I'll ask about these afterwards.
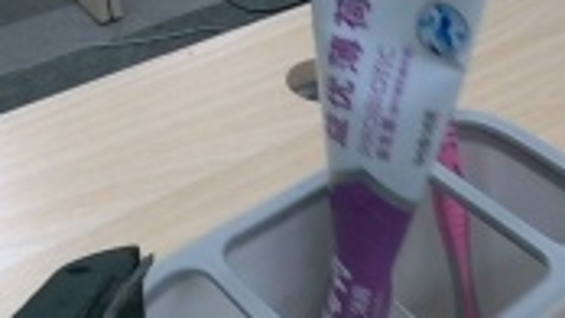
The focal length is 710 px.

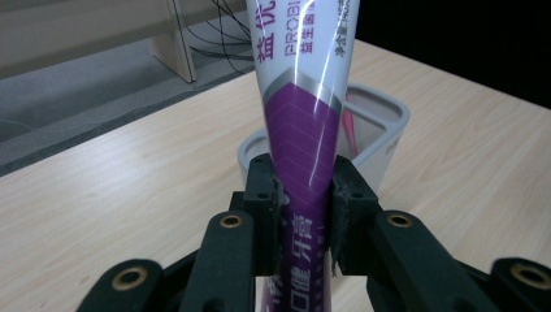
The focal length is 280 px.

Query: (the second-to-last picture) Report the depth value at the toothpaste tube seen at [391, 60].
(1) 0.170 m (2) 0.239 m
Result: 1
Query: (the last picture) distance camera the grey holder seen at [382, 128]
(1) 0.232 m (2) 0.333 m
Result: 1
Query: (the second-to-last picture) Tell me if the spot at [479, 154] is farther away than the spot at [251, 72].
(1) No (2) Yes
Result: 1
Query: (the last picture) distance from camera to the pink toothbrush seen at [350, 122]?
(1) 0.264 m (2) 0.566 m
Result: 1
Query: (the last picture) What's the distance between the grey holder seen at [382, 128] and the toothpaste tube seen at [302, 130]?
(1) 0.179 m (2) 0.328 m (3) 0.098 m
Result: 1
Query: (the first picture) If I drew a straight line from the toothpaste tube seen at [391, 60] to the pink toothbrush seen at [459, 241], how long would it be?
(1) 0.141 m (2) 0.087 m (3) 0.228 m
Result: 2
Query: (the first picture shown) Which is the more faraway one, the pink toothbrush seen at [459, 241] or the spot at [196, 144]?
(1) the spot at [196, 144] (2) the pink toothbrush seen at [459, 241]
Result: 1
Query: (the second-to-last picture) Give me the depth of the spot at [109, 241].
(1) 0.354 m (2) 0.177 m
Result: 1
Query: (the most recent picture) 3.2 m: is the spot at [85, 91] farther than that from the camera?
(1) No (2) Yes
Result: 1
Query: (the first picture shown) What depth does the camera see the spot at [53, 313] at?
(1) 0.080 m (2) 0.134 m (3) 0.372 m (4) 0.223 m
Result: 1
